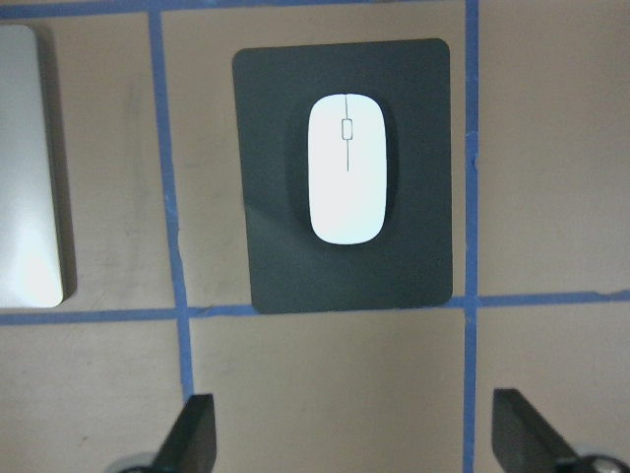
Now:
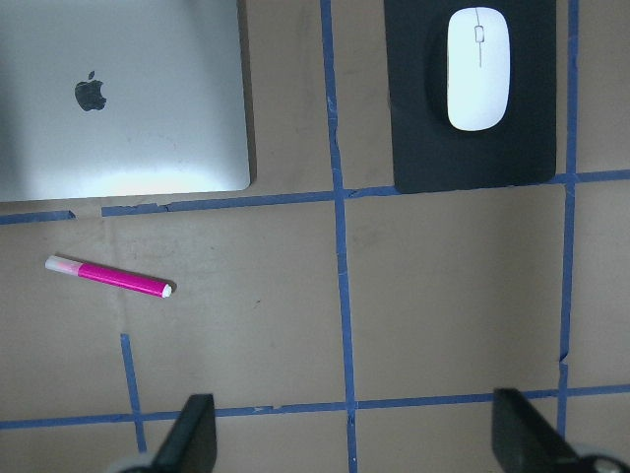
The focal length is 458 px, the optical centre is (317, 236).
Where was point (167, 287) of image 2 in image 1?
out of view
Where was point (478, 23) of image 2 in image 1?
[347, 115]
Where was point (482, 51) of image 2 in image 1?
[350, 151]
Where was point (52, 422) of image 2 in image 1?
out of view
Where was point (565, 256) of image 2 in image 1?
[465, 394]
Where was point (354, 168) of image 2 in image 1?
[201, 281]
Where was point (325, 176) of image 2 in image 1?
[164, 290]
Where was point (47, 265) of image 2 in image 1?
out of view
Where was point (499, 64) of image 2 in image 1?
[373, 167]
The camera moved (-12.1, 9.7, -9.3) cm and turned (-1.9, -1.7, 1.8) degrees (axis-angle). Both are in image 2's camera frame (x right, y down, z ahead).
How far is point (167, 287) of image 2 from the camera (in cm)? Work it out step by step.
Same point in image 1: out of view, so can't triangulate
Estimated depth: about 49.2 cm
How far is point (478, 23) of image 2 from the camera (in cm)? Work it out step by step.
Same point in image 1: (347, 115)
Lens distortion: small
With the camera's turn undone = (347, 115) rotated by (1.9, 1.7, -1.8) degrees = (357, 97)
Disparity in x = 357 - 478 = -121 px
Pixels from centre = 357 - 317 = 40 px
Depth = (focal length * move right - pixels from centre * move ahead) / disparity = (458 * (-12.1) - 40 * (-9.3)) / (-121) = (-5541.8 - (-372)) / (-121) = -5169.8 / (-121) = 42.7 cm
